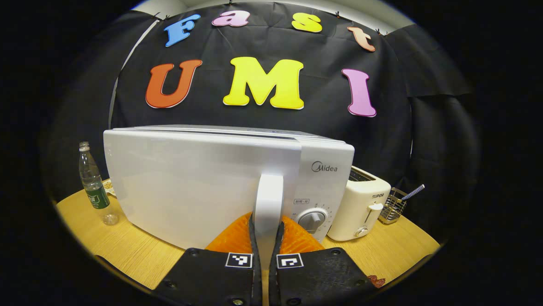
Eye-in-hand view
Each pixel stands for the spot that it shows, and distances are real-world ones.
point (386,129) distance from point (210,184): 0.77 m
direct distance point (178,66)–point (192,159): 0.72 m
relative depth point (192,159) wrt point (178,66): -0.37 m
